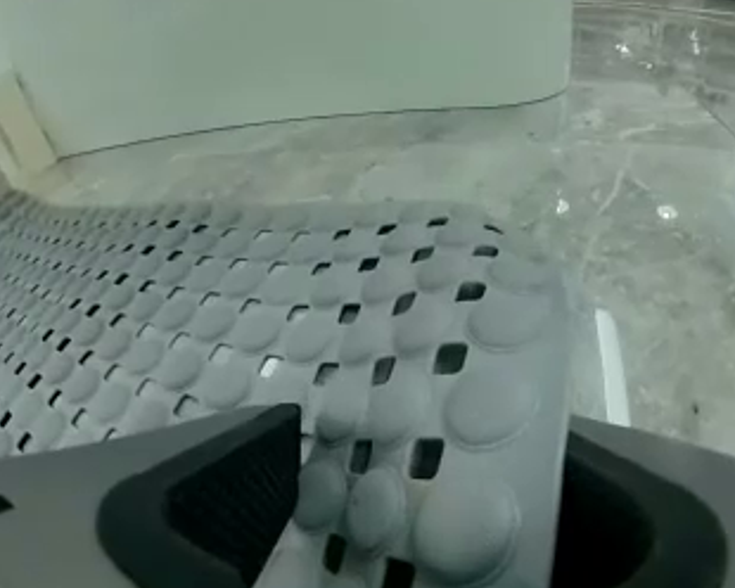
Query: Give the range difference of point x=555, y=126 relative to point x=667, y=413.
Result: The front-to-back separation from point x=667, y=413 back to point x=555, y=126 is 14.1 centimetres.
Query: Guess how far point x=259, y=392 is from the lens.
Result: Along the camera's viewing axis, point x=259, y=392 is 11.9 centimetres out.
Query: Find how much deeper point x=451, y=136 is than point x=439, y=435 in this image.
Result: The depth gap between point x=439, y=435 and the farther point x=451, y=136 is 16.5 centimetres.
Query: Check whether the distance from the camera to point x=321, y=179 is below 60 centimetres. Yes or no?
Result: yes
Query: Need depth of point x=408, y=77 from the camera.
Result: By my estimate, point x=408, y=77 is 28.8 centimetres from the camera.
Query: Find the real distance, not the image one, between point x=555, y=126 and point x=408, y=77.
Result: The distance from point x=555, y=126 to point x=408, y=77 is 14.1 centimetres.
